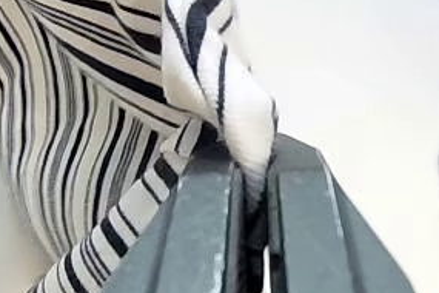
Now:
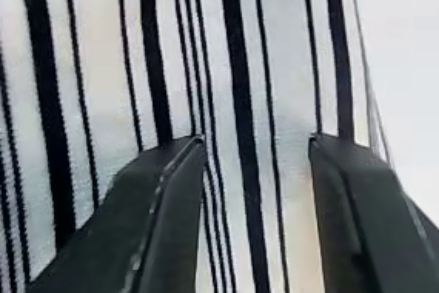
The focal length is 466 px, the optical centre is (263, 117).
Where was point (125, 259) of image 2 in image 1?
on the gripper
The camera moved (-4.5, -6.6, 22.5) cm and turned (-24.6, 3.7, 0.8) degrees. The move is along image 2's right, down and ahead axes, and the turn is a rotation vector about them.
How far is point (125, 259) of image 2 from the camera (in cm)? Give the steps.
Same point in image 1: it moves with the camera, so can't triangulate
Depth ≈ 6.3 cm
